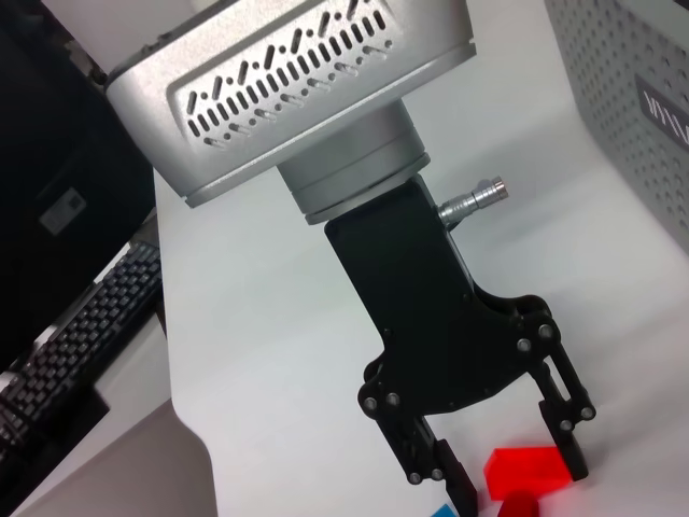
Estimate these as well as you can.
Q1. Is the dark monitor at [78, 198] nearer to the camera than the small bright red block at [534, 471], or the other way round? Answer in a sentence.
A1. From the camera's viewpoint, the closer of the small bright red block at [534, 471] and the dark monitor at [78, 198] is the small bright red block.

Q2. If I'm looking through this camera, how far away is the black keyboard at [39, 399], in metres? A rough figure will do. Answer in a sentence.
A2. Looking through the camera, the black keyboard at [39, 399] is about 0.81m away.

